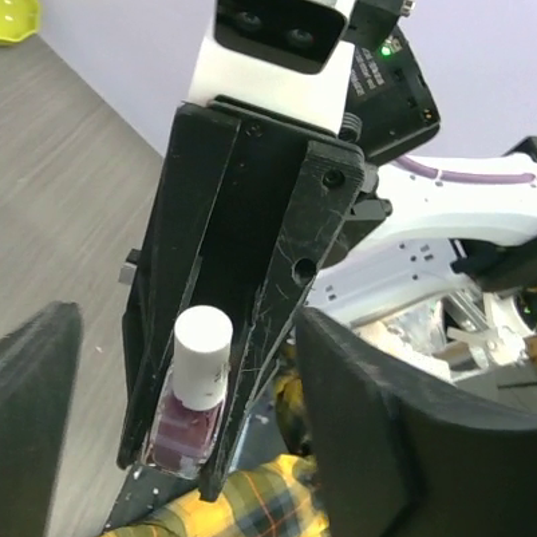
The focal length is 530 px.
Query: Please report the left/right offset of the cap at (x=202, y=355) from the gripper.
Result: Right: 0.5 cm.
